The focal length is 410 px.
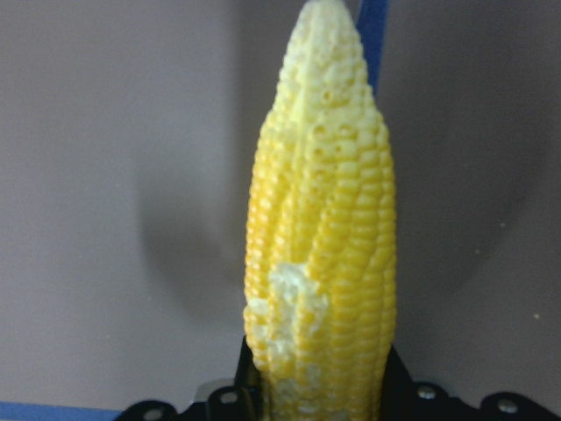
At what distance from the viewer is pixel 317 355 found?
108 millimetres

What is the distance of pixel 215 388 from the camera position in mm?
177

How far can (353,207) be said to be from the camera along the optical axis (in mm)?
101

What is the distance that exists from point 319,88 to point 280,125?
13mm

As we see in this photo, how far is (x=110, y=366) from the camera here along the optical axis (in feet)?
0.571

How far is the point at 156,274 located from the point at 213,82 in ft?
0.253

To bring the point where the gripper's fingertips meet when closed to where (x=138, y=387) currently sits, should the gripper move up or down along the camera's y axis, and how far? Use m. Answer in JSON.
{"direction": "down", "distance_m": 0.019}

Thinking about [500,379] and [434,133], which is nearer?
[434,133]

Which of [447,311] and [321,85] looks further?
[447,311]

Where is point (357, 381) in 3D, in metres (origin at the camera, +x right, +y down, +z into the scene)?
(0.021, 0.047, 0.112)

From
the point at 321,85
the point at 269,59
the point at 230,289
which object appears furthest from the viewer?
the point at 230,289

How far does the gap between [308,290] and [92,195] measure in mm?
94

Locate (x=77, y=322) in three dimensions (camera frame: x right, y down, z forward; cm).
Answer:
(-8.5, 4.5, 16.8)

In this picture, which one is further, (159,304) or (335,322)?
(159,304)

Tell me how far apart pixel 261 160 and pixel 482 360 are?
13.3cm

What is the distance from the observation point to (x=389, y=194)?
0.345 feet

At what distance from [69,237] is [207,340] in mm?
68

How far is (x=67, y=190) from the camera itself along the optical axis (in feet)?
0.494

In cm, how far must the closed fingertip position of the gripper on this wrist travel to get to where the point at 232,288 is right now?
4.2

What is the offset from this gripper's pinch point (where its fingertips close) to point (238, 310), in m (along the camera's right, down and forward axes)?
(-0.030, -0.017, 0.005)

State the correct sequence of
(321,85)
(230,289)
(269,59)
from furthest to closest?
(230,289), (269,59), (321,85)

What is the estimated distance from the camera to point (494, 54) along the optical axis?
0.441 feet

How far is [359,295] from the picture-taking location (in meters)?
0.106

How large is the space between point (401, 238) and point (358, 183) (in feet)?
0.207

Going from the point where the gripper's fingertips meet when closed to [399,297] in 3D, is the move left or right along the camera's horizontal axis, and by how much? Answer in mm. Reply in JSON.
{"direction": "right", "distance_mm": 34}

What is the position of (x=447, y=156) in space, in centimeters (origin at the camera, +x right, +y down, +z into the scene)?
(5.9, -2.0, 14.5)

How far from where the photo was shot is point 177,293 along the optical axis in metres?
0.163
